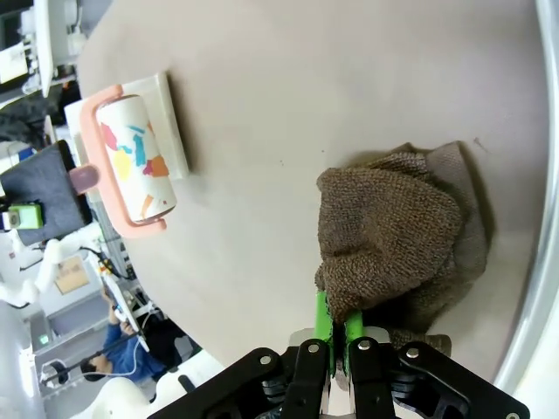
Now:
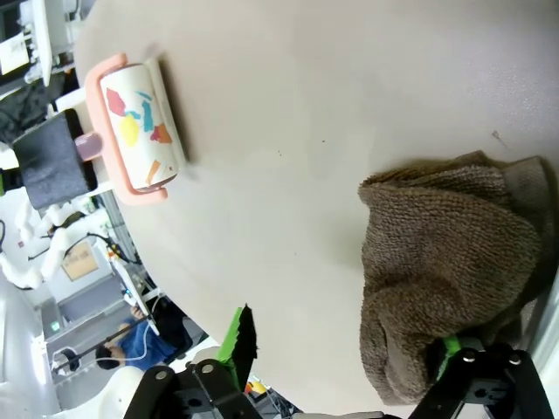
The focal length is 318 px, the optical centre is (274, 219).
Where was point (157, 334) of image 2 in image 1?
[147, 351]
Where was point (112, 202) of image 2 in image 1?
[105, 218]
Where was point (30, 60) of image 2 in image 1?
[28, 71]
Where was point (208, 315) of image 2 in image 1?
[204, 327]
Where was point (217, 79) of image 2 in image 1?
[226, 97]
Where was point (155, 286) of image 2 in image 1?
[145, 302]
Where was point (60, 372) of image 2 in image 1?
[49, 384]
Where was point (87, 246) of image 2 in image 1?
[79, 260]
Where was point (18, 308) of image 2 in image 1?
[8, 321]
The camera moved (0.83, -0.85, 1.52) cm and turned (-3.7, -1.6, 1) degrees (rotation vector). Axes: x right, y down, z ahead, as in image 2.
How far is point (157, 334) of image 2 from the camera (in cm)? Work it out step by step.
Match in image 1: (147, 351)
Lens distortion: too large to triangulate
Estimated depth ~ 214.1 cm
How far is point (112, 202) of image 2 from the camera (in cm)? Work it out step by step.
Match in image 1: (105, 218)
Lens distortion: too large to triangulate
Estimated depth ~ 176.5 cm
